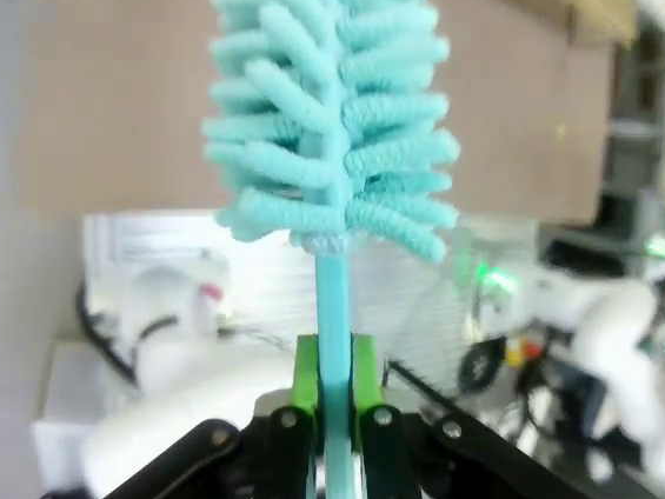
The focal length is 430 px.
[request] How far is the spot at (560, 138) from me, looking through this camera? Roughly is fine.
[reply] Roughly 83 cm.
[request] Range to the turquoise duster located at (333, 108)? Roughly is fine.
[reply] Around 10 cm.
[request] distance from camera to the spot at (195, 61)? Roughly is fine.
[reply] Roughly 48 cm.
[request] which is nearer, the spot at (265, 14) or the spot at (17, 240)
[reply] The spot at (265, 14) is closer to the camera.
[request] So how far is the spot at (195, 61) from the spot at (64, 294)? Roughly is fine.
[reply] roughly 108 cm
[request] the depth at the spot at (318, 211)? Roughly is fine.
[reply] 10 cm, roughly.
